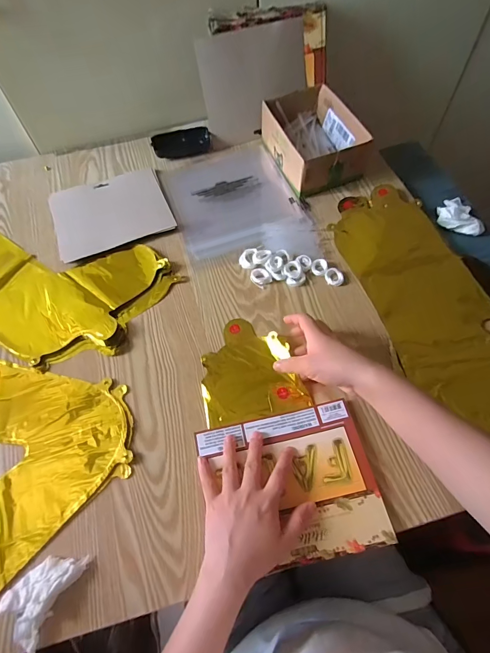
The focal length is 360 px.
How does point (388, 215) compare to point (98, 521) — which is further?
point (388, 215)

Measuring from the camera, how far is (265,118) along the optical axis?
2.275 feet

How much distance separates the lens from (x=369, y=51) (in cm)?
79.7

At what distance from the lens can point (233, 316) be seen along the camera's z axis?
0.533m

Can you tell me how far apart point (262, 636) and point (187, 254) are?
54.2 cm

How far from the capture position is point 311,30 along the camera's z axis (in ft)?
2.262

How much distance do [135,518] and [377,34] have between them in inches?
38.33

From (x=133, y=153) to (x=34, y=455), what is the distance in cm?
59.5

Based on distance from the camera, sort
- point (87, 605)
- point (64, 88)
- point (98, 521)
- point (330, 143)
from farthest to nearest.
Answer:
point (330, 143), point (64, 88), point (98, 521), point (87, 605)

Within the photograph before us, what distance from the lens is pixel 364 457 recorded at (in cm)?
41.4

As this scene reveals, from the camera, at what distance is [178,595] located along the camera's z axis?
353 millimetres

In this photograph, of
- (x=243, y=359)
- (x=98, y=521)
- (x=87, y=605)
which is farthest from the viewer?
(x=243, y=359)

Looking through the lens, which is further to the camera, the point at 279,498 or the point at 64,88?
the point at 64,88

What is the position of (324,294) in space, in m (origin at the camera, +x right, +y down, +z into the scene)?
(0.118, -0.045, 0.545)

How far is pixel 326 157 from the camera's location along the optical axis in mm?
610

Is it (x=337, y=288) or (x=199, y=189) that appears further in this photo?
(x=199, y=189)

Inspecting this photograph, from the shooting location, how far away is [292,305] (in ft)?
1.759

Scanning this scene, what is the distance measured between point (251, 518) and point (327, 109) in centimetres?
70.2

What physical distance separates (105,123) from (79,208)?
15.5 cm

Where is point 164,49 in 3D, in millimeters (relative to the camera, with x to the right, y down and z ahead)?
(-138, -469, 649)

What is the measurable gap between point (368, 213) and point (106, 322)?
1.482 ft

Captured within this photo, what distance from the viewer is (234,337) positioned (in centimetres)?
51.0

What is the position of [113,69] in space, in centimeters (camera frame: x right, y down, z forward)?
(-22.2, -42.9, 63.7)
